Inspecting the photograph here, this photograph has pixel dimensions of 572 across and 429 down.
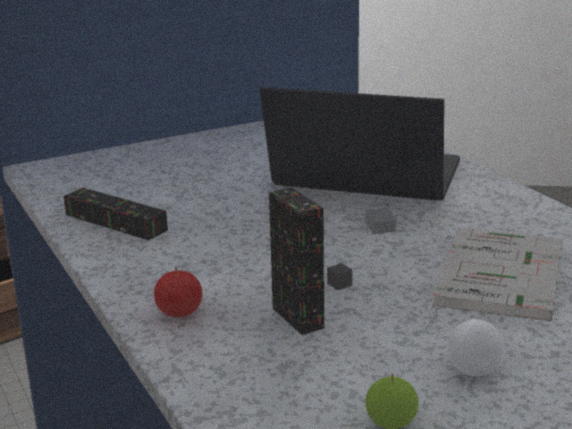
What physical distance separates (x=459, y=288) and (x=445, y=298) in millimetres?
32

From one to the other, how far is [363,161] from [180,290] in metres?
0.526

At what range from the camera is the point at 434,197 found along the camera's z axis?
5.522 ft

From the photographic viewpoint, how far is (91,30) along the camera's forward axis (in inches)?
74.39

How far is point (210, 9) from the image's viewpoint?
1.991 meters

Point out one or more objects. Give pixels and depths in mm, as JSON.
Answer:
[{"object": "block", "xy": [381, 221], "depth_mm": 1552}, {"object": "book", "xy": [500, 273], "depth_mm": 1379}]

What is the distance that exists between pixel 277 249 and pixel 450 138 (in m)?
3.002

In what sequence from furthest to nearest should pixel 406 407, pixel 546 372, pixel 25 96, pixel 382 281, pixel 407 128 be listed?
pixel 25 96 → pixel 407 128 → pixel 382 281 → pixel 546 372 → pixel 406 407

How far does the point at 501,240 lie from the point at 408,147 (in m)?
0.253

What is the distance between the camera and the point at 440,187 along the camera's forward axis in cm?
166.5

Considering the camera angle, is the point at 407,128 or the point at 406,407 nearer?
the point at 406,407

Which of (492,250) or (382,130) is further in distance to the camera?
(382,130)

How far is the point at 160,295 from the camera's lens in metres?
1.289

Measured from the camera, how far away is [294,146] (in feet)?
5.591

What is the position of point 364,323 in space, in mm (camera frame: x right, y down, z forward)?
(108, 150, 1291)

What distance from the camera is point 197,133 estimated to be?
206.8 centimetres

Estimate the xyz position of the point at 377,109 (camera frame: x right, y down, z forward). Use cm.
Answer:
(15.7, -18.0, 160.5)

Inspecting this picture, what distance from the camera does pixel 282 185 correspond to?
176.8 centimetres
